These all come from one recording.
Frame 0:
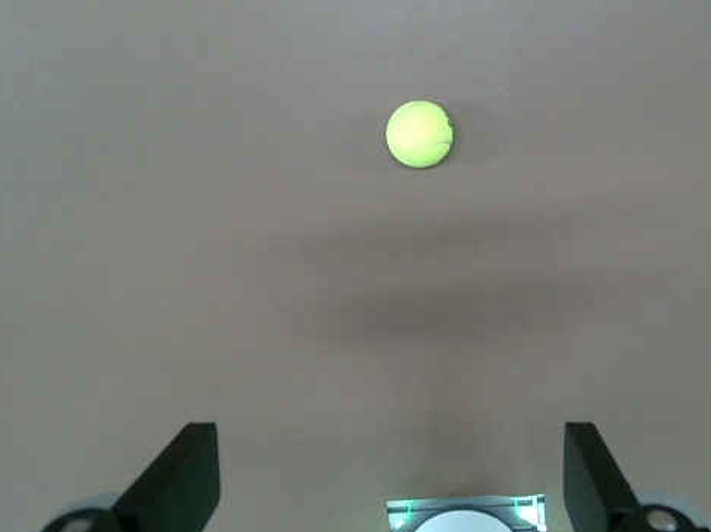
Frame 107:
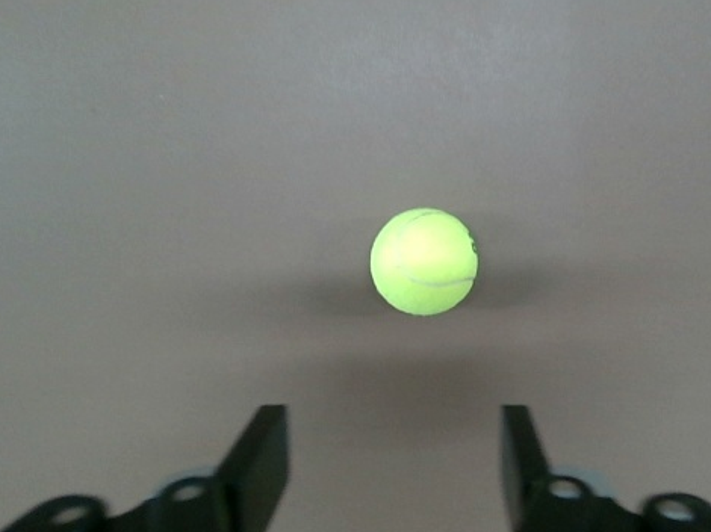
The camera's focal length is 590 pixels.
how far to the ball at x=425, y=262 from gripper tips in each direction right by 0.008 meters, then up by 0.014 meters, then forward by 0.192 meters
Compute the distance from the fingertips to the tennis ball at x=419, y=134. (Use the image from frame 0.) 0.432 meters
